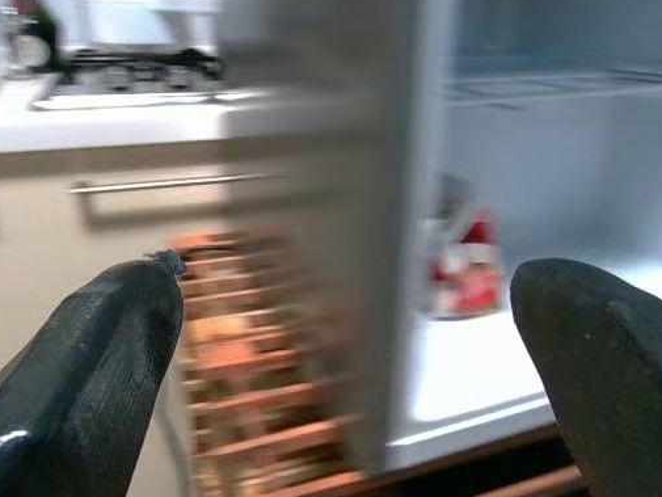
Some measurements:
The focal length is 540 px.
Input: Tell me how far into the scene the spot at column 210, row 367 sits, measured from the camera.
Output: 459 mm
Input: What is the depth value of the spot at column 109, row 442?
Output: 68 mm
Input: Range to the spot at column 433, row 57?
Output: 245 mm
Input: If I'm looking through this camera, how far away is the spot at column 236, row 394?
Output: 454 mm
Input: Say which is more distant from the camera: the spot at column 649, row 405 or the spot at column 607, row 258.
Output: the spot at column 607, row 258
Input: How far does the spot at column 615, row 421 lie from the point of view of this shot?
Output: 74 mm
